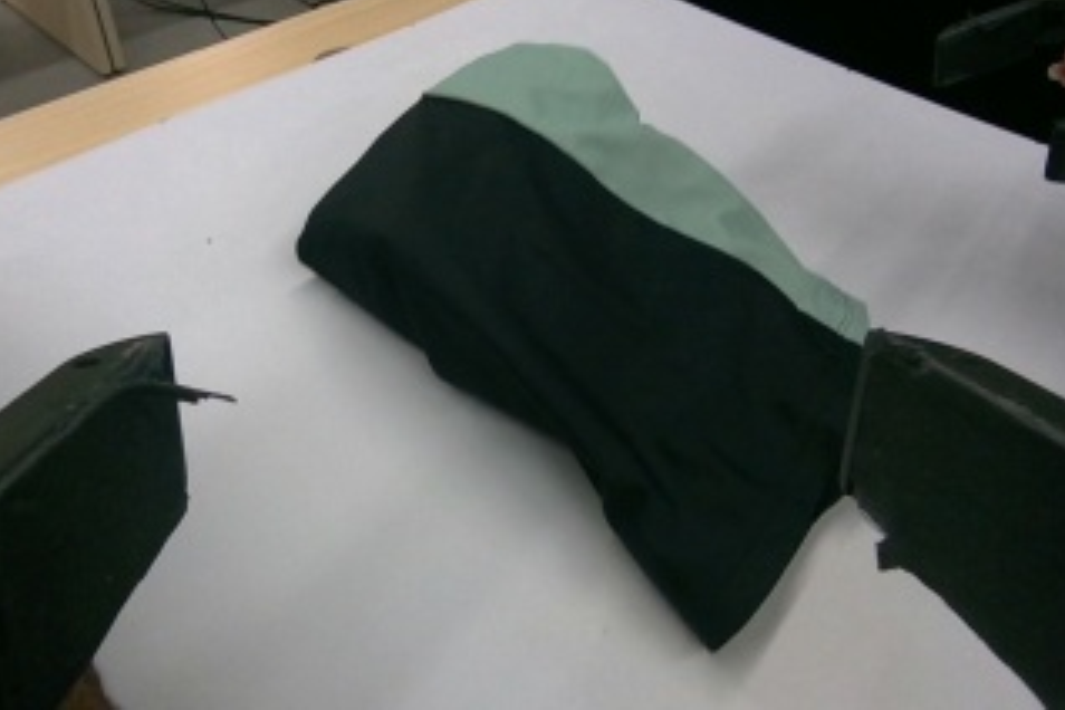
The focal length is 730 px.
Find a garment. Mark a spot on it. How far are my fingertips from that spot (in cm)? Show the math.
Where the fingertips would meet: at (517, 356), depth ≈ 11.4 cm
Garment: at (594, 289), depth ≈ 28.3 cm
Ahead = object depth − fingertip depth = 28.3 − 11.4 = 16.9 cm
Right of the fingertips ≈ 4.4 cm
Down from the fingertips ≈ -1.5 cm
Straight-line distance = √(ahead² + right² + down²) = √(16.9² + 4.4² + (-1.5)²) = 17.5 cm
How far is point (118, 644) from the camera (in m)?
0.23
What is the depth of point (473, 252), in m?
0.28
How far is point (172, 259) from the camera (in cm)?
35.1
